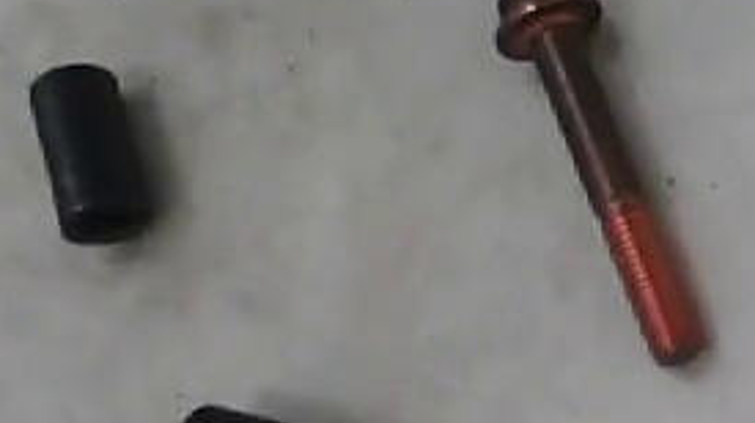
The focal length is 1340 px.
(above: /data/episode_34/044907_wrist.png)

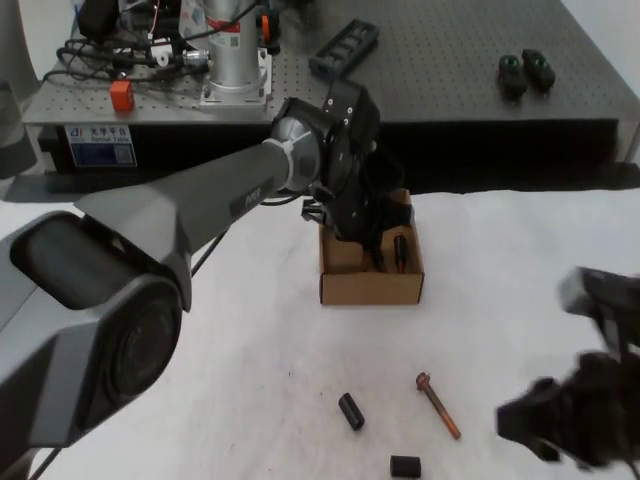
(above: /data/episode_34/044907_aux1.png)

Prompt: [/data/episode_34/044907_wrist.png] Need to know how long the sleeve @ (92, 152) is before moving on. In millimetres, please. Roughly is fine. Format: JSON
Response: {"answer_mm": 33}

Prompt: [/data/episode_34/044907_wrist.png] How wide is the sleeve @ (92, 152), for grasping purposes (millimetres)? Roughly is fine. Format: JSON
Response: {"answer_mm": 17}

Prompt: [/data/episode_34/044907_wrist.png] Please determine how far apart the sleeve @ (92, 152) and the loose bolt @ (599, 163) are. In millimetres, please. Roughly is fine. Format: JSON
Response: {"answer_mm": 93}

